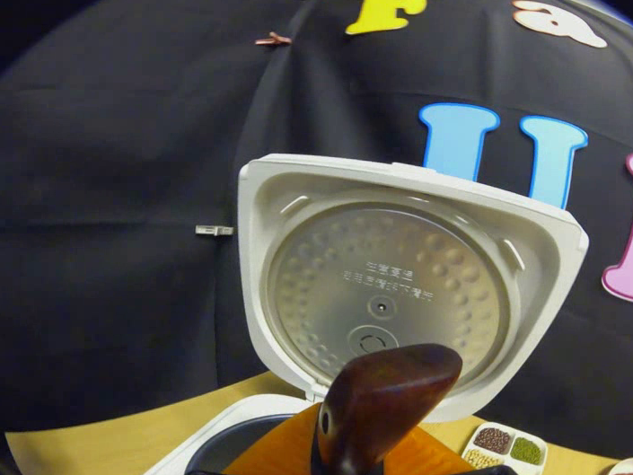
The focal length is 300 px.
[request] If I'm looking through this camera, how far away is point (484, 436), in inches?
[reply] Approximately 12.2 in
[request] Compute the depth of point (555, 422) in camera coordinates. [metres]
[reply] Approximately 0.350 m
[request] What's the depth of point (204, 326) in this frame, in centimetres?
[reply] Approximately 93.5 cm
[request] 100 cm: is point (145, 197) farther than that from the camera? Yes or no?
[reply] No
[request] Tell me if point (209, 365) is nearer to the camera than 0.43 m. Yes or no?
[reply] No
